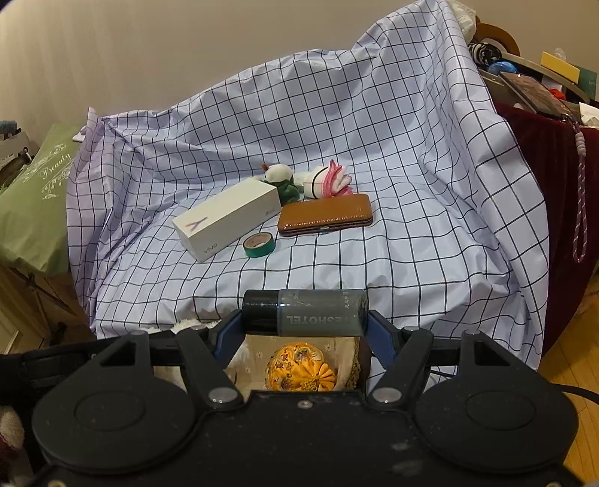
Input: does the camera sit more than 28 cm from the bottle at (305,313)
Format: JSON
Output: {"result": false}
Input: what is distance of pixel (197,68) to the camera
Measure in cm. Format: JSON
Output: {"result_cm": 56.0}
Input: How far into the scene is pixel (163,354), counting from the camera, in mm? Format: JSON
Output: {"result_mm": 79}
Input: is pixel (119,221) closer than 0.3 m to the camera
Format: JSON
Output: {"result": false}
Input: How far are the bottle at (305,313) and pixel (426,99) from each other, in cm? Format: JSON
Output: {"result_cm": 57.4}
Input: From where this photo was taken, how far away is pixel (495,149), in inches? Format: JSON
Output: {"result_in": 10.6}
